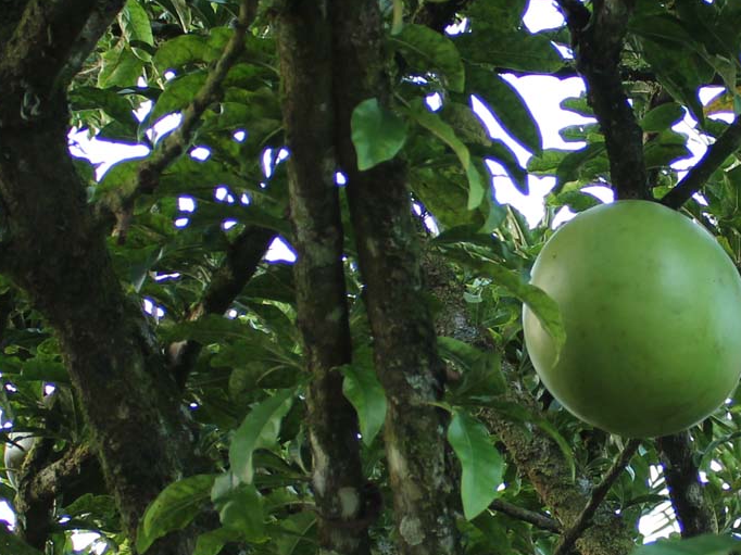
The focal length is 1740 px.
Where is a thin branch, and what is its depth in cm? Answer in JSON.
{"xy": [193, 106], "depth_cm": 134.7}
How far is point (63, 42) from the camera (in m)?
1.538
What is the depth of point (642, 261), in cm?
151.0
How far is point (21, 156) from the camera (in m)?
1.551
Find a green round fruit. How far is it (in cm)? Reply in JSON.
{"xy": [639, 318], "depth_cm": 150.1}
